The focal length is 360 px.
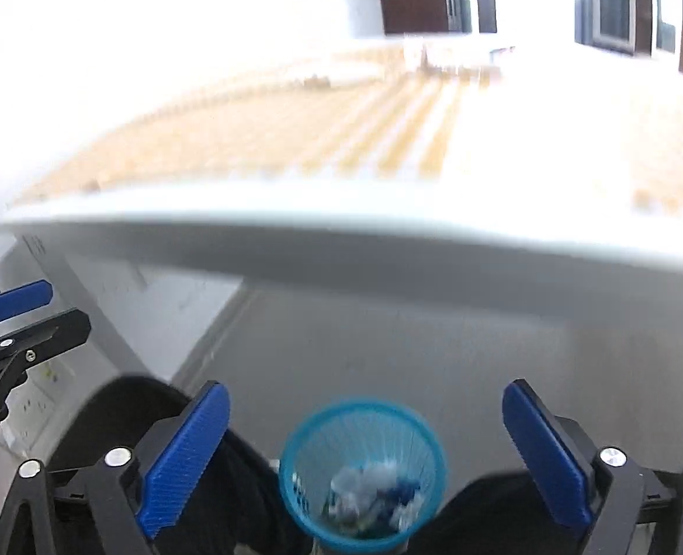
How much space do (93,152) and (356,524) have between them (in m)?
0.79

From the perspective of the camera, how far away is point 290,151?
20.3 centimetres

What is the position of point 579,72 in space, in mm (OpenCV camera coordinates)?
(328, -296, 361)

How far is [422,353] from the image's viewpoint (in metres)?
0.93

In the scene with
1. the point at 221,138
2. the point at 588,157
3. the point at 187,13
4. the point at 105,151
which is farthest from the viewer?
the point at 187,13

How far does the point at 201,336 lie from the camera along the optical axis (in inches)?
40.22

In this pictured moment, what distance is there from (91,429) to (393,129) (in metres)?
0.43

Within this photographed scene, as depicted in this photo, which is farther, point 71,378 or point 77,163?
point 71,378

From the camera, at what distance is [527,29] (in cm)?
252.3

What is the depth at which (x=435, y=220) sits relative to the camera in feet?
0.40

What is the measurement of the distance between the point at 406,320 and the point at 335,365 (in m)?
0.25

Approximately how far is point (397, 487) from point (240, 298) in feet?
2.60

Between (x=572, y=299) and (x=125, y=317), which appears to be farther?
(x=125, y=317)

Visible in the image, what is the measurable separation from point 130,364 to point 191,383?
0.38 meters

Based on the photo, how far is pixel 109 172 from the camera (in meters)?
0.29

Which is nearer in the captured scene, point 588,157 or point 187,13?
point 588,157

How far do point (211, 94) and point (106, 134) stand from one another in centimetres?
25.8

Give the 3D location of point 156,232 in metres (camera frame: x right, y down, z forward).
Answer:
(-0.106, -0.026, 0.185)

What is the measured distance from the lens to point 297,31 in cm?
121.0

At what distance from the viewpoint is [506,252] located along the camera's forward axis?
11.7 centimetres

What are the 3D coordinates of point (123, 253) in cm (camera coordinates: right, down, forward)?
(-15.6, -1.8, 22.2)

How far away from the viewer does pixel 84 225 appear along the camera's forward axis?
216 mm

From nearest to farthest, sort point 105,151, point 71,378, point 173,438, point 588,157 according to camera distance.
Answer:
point 173,438
point 588,157
point 105,151
point 71,378
